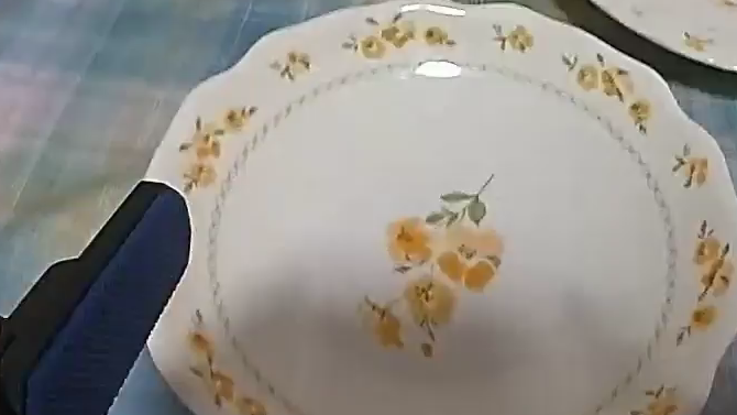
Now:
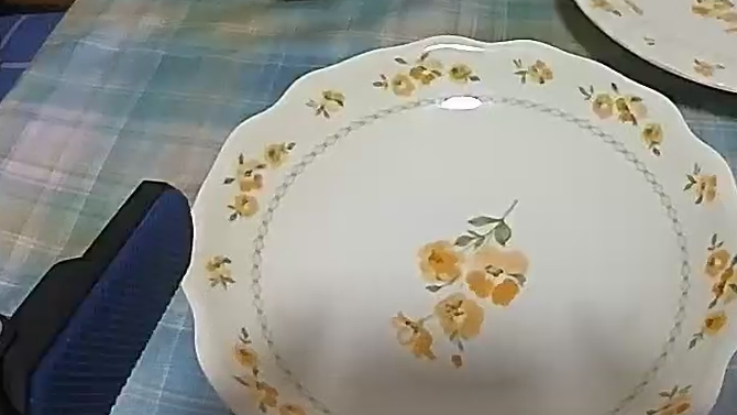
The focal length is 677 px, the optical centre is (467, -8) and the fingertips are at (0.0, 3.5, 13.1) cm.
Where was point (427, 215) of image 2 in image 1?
[396, 189]
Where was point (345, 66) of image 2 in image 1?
[313, 25]
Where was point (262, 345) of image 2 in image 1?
[217, 329]
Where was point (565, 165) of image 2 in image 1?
[546, 140]
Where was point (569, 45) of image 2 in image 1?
[552, 11]
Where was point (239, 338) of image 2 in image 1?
[193, 322]
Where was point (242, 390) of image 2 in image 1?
[196, 380]
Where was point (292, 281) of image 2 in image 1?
[250, 258]
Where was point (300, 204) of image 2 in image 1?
[260, 173]
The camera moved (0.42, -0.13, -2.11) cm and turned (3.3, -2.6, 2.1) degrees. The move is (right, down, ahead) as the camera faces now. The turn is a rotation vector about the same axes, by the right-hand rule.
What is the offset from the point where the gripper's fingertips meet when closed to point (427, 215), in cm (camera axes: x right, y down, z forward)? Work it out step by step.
Match in image 1: (396, 189)
Lens distortion: too large to triangulate
Depth by eye ≈ 27.3 cm
Right of the camera ≈ -1.7 cm
Down from the camera ≈ 9.3 cm
Offset = (right, down, depth) - fingertips = (-1.7, 9.3, 27.3) - (0.0, 3.5, 13.1) = (-1.7, 5.8, 14.2) cm
If I closed now, would that point be between the fingertips? no
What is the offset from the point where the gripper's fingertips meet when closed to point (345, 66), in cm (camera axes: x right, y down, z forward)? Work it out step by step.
Match in image 1: (313, 25)
Lens distortion: small
Without the rotation = (313, 25) rotated by (-3.3, 2.6, -2.1) degrees = (346, 69)
Disparity in y = 69 - 66 = 3 px, too small to triangulate
Depth by eye ≈ 30.9 cm
Right of the camera = (x - centre x) · depth / focal length = (345 - 467) · 30.9 / 677 = -5.6 cm
Down from the camera = (y - centre y) · depth / focal length = (66 - (-8)) · 30.9 / 677 = 3.4 cm
Offset = (right, down, depth) - fingertips = (-5.6, 3.4, 30.9) - (0.0, 3.5, 13.1) = (-5.6, -0.1, 17.8) cm
If I closed now, would that point be between the fingertips? no
